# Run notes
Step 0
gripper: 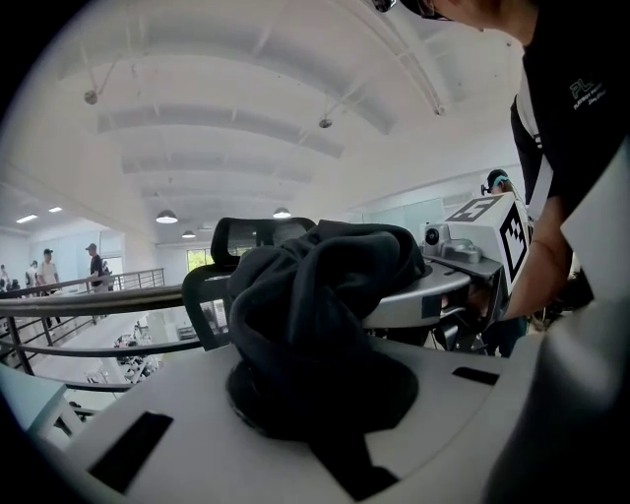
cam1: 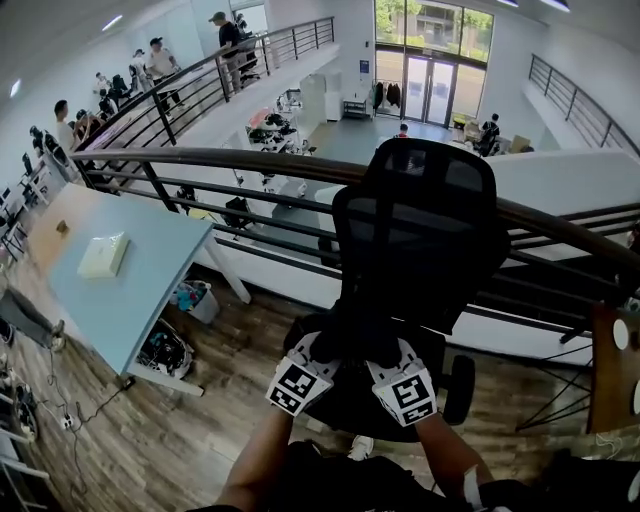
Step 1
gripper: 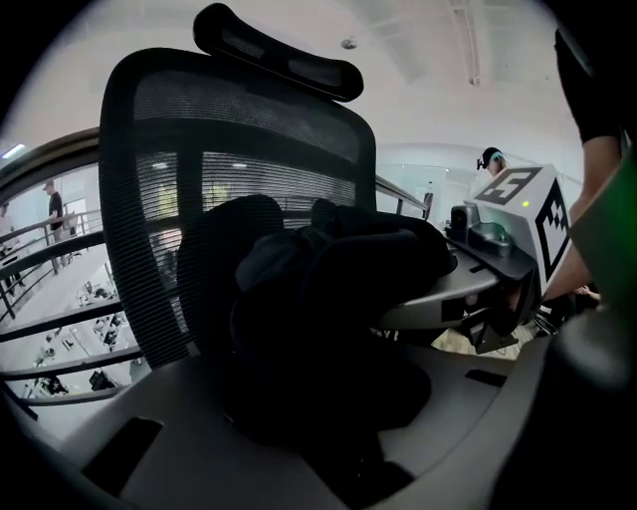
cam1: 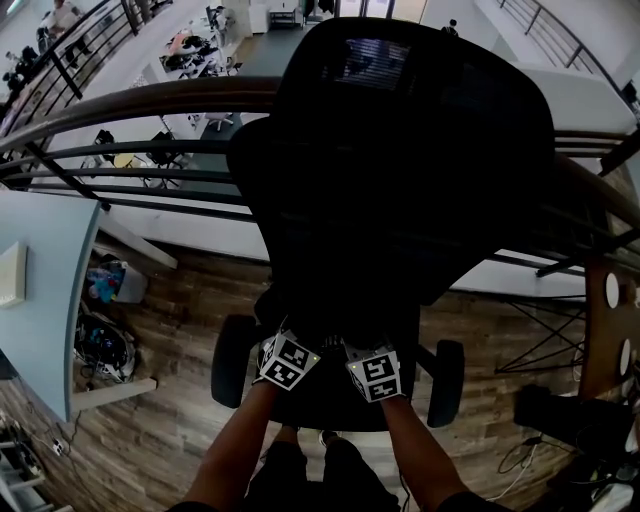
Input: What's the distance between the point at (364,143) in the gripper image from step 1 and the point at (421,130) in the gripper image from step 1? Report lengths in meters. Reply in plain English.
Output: The straight-line distance between the point at (364,143) in the gripper image from step 1 and the point at (421,130) in the gripper image from step 1 is 3.3 m.
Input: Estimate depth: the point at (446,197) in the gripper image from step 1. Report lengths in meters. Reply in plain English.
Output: The distance from the camera to the point at (446,197) in the gripper image from step 1 is 3.3 m.
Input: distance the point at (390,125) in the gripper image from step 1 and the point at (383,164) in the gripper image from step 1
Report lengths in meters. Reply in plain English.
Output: Going straight from the point at (390,125) in the gripper image from step 1 to the point at (383,164) in the gripper image from step 1 covers 1.9 m.
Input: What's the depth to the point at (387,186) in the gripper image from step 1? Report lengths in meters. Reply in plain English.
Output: The distance from the camera to the point at (387,186) in the gripper image from step 1 is 0.8 m.
